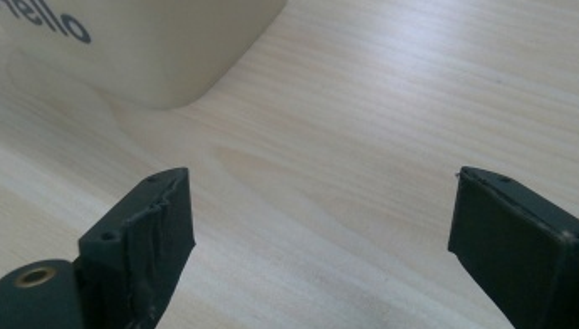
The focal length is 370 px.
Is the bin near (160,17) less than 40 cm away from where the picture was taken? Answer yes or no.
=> yes
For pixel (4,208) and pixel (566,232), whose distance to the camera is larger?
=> pixel (4,208)
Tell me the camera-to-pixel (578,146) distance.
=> 18.5 cm
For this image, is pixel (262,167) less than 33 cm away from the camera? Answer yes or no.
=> yes
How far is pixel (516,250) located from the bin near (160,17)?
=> 15.5 cm
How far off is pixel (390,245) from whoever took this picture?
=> 15.6 cm
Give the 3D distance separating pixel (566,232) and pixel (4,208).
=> 20.7 cm
